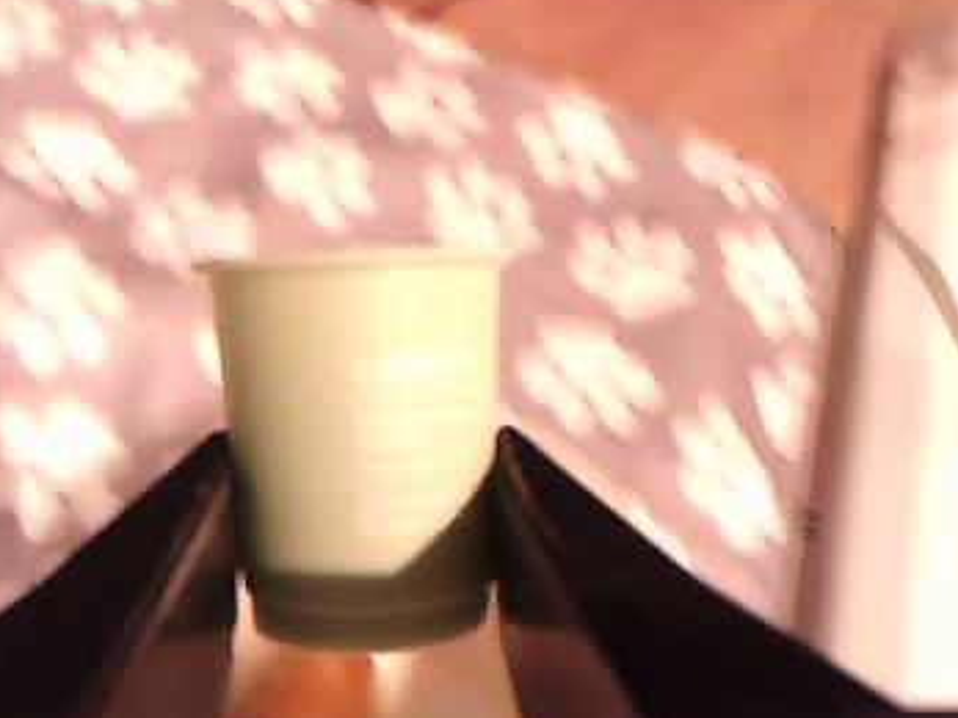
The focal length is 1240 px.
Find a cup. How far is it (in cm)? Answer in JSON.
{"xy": [360, 354], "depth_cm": 10.9}
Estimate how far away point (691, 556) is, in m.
0.30
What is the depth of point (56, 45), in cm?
36.8
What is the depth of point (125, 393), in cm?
29.5
